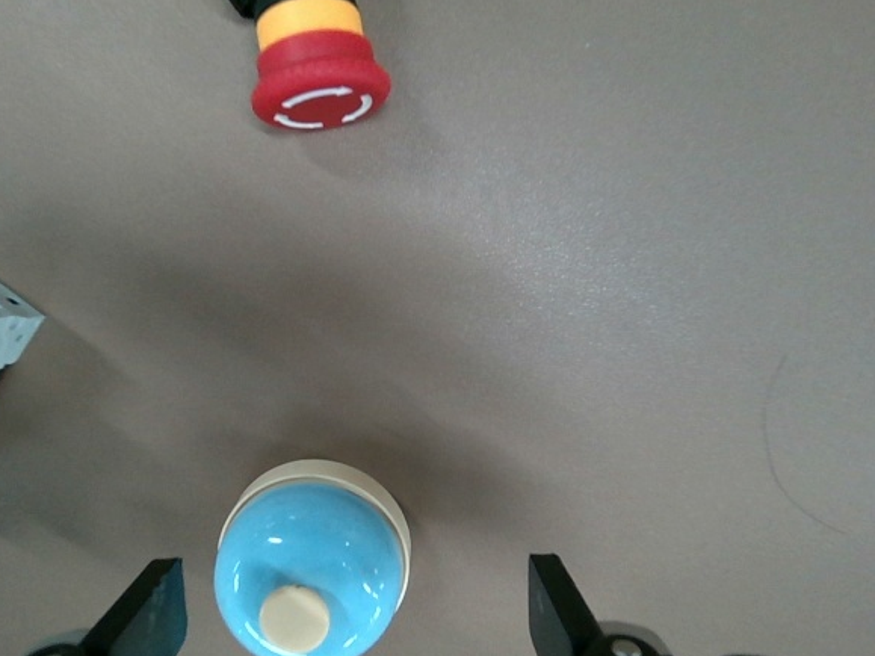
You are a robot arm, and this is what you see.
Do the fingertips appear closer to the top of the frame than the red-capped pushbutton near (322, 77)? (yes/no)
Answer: No
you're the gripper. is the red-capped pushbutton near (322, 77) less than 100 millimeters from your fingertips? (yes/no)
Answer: No
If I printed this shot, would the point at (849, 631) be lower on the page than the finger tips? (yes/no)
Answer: Yes
